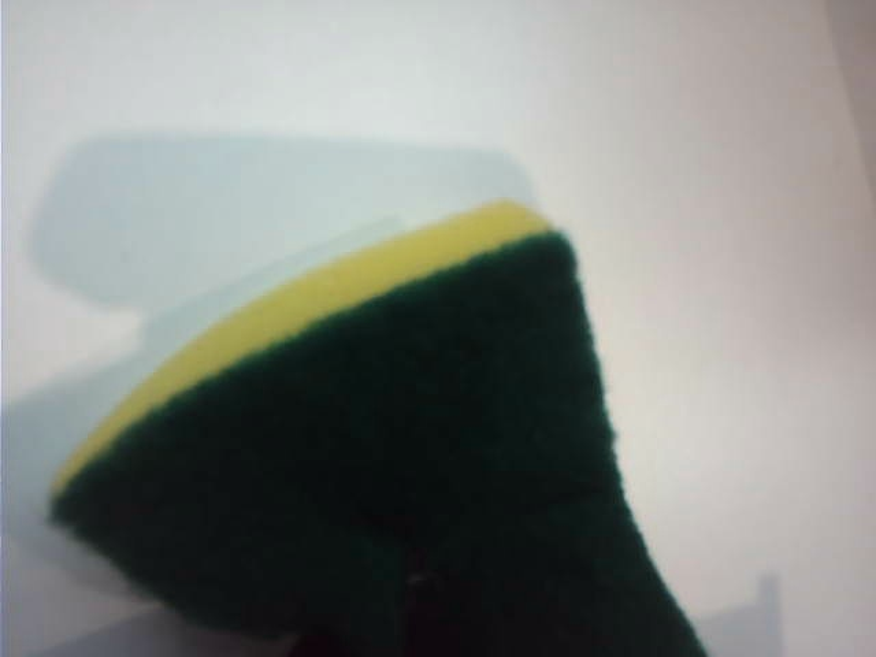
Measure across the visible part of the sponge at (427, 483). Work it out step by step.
Actual size ≈ 7.3 cm
Edge pixels: (132, 580), (609, 425)
Apparent size = √((609 - 132)² + (580 - 425)²) = 502 px
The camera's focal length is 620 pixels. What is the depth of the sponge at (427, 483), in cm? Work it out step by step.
Depth = focal length · actual size / apparent size = 620 · 7.3 / 502 = 9.0 cm
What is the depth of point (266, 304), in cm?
9.4
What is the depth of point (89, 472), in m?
0.08
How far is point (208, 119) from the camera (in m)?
0.10
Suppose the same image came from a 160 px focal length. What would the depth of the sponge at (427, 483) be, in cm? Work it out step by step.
Depth = focal length · actual size / apparent size = 160 · 7.3 / 502 = 2.3 cm
